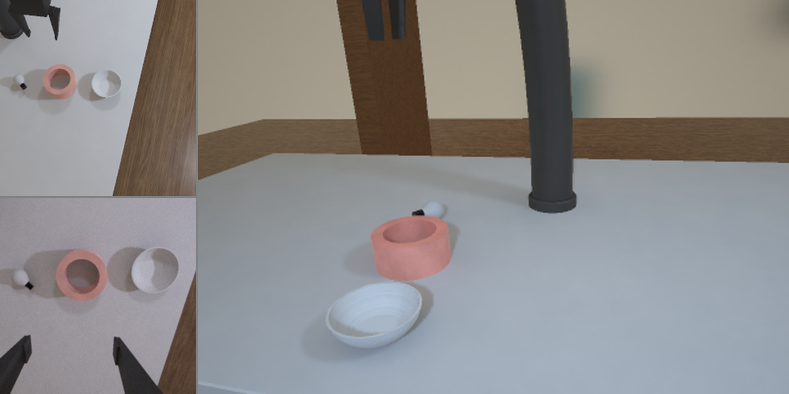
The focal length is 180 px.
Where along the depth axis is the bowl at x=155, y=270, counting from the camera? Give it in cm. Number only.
43.6
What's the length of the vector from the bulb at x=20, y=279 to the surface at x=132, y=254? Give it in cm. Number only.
25.6
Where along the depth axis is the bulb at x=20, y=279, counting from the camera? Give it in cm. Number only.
39.6
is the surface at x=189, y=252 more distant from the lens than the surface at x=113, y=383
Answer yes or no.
no
